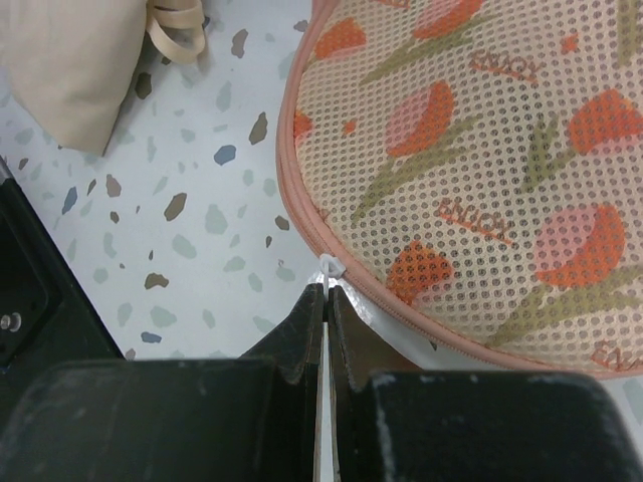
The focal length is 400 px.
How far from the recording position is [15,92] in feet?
0.885

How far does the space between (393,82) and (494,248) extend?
72 millimetres

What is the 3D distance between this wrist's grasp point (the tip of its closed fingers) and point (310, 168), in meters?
0.048

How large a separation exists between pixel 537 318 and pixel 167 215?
0.687 feet

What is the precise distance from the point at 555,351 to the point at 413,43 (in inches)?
4.71

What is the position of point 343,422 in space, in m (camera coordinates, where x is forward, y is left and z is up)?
(0.053, -0.002, -0.024)

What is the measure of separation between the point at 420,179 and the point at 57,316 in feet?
0.856

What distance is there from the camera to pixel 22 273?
275mm

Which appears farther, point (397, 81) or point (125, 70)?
point (125, 70)

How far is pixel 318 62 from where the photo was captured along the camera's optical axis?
0.521 ft

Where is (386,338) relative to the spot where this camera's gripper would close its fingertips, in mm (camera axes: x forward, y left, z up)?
(29, -27, -23)

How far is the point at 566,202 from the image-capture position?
12.6cm

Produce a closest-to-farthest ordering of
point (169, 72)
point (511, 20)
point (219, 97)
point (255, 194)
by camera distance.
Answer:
point (511, 20) < point (255, 194) < point (219, 97) < point (169, 72)

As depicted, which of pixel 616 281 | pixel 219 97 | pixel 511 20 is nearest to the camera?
pixel 616 281

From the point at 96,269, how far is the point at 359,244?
207mm

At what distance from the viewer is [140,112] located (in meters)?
0.268

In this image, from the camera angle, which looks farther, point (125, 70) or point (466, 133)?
point (125, 70)

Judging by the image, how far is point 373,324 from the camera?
0.182 meters

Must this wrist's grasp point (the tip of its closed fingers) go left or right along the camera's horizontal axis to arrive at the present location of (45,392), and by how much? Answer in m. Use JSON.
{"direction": "left", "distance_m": 0.023}

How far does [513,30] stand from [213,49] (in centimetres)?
18.5

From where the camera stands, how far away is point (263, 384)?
36mm

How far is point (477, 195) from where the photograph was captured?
0.132 metres

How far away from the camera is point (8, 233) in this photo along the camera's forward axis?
0.288 metres

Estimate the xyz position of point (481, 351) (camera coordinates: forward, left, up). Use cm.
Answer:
(12.4, -4.8, -3.3)

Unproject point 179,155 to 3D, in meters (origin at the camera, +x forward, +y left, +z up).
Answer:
(0.248, 0.095, 0.058)

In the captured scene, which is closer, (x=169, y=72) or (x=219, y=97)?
(x=219, y=97)

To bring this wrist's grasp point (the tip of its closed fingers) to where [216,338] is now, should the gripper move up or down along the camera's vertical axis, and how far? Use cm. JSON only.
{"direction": "down", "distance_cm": 3.2}
